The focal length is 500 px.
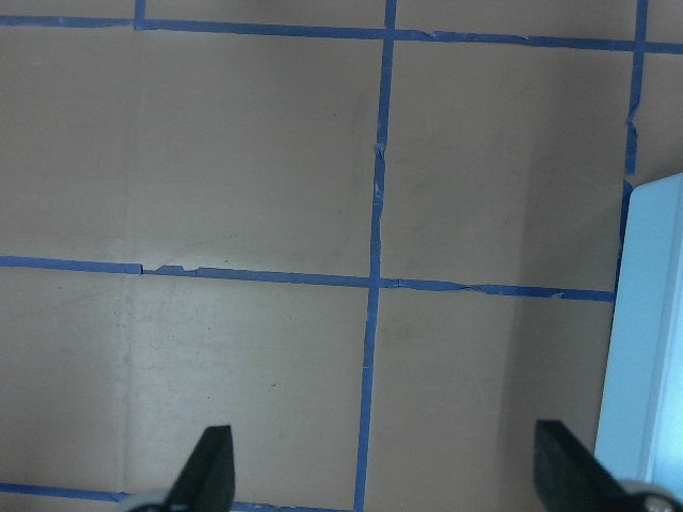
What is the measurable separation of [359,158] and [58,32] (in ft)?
1.048

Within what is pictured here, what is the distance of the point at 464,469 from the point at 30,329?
463 millimetres

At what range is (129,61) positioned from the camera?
1.583 ft

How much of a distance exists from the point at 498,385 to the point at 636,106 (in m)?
0.299

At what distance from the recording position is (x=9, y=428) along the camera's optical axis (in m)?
0.512

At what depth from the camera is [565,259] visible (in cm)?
48.1

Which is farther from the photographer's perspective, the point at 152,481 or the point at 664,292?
the point at 152,481

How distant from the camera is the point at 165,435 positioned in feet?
1.665

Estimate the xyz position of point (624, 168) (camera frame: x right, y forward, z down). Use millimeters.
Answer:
(269, 474, -84)

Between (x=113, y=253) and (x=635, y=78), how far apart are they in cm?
53.3

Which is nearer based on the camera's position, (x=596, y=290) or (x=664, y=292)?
(x=664, y=292)

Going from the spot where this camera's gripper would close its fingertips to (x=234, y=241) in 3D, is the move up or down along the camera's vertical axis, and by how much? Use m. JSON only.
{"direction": "up", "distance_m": 0.072}

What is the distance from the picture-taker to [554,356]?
488 millimetres

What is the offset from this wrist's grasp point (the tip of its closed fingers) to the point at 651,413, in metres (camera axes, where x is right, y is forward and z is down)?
(0.233, 0.233, 0.068)

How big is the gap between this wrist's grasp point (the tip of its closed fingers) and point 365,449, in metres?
0.368

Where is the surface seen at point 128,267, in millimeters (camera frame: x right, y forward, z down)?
(-215, 497, 11)

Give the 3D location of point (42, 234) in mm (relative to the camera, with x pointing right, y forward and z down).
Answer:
(-303, 497, -22)

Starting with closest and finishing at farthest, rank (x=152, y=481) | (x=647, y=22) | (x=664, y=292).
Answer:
(x=664, y=292) < (x=647, y=22) < (x=152, y=481)

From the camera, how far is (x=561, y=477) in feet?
0.413

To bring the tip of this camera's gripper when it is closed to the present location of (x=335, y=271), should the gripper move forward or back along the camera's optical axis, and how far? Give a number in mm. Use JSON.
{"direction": "forward", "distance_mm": 330}

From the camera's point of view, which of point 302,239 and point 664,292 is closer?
point 664,292

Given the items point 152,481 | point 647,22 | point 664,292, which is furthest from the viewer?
point 152,481

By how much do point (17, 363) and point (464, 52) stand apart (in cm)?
54.4

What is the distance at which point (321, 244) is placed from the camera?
0.489 meters

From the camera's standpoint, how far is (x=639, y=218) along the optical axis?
452 mm

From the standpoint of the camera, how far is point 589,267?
0.481 m

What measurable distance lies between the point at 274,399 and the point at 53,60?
1.313ft
